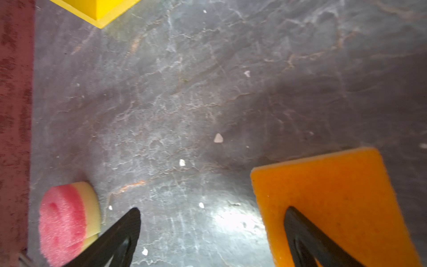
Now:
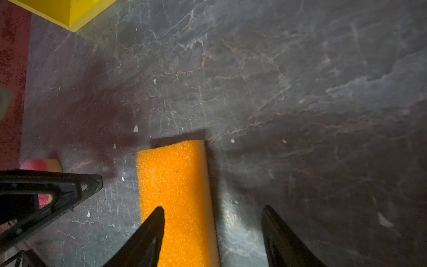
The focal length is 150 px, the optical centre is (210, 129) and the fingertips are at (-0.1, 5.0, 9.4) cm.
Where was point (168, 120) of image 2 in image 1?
[280, 124]
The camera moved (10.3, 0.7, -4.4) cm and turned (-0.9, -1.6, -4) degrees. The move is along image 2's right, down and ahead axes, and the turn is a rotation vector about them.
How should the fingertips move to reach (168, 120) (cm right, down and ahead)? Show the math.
Match in image 1: (280, 124)
Lens distortion: small
Without the rotation = (280, 124) rotated by (0.9, 1.6, 4) degrees = (285, 127)
Disparity in x = 285 - 168 = 117 px
Pixels from centre = 285 - 210 = 75 px
Depth = (focal length * move right - pixels from centre * move ahead) / disparity = (150 * 10.3 - 75 * (-4.4)) / 117 = (1545 - (-330)) / 117 = 1875 / 117 = 16.0 cm
Right of the camera = (x - centre x) * depth / focal length = (168 - 210) * 16.0 / 150 = -4.5 cm
Down from the camera = (y - centre y) * depth / focal length = (120 - 129) * 16.0 / 150 = -1.0 cm
Offset = (right, down, depth) - fingertips = (-4.5, -1.0, 16.0) - (-0.1, 5.0, 9.4) = (-4.4, -6.0, 6.6) cm
Between the fingers? no
